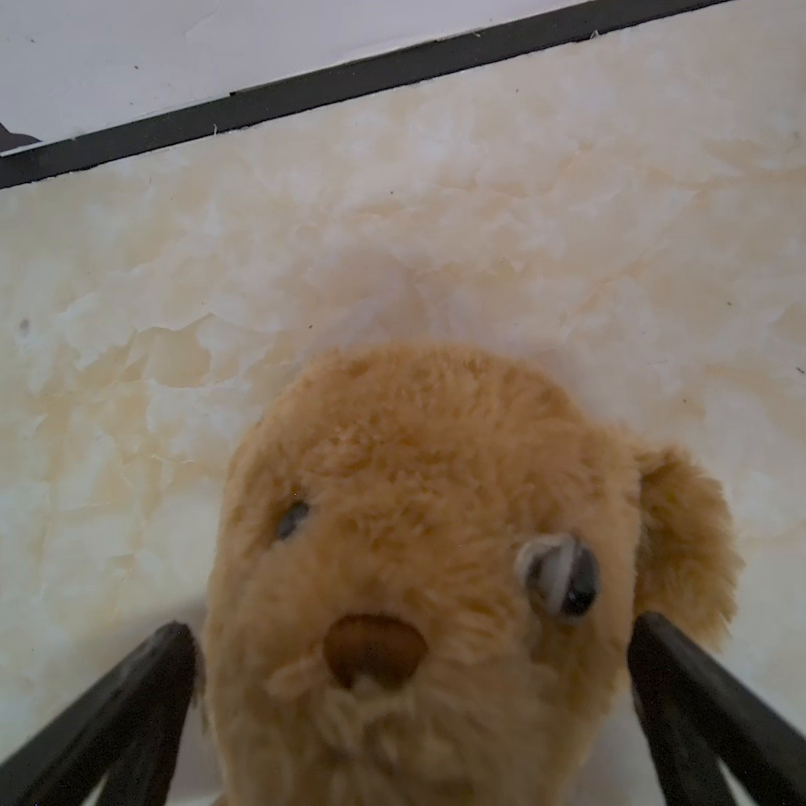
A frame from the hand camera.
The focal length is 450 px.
Input: Tell me how far the end effector's fingertips are from the teddy bear at (x=457, y=532). Answer in mm. A rough figure will do. Write numbers in words.
Output: Twenty-nine millimetres.
